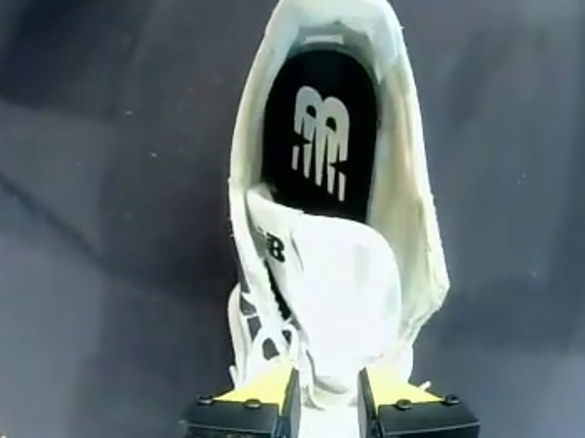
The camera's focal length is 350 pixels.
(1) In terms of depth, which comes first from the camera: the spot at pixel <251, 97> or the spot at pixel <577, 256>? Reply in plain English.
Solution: The spot at pixel <251, 97> is closest.
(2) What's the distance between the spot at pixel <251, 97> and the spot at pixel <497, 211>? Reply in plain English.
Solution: Looks like 18.2 centimetres.
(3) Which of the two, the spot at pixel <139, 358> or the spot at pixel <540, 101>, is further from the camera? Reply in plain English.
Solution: The spot at pixel <139, 358>, it's more distant.
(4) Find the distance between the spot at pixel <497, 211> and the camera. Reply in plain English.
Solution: 21.5 centimetres or so.
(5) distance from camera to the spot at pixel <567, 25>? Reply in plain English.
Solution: I'd estimate 19.4 centimetres.
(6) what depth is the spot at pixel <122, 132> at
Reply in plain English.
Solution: Close to 22.7 centimetres.
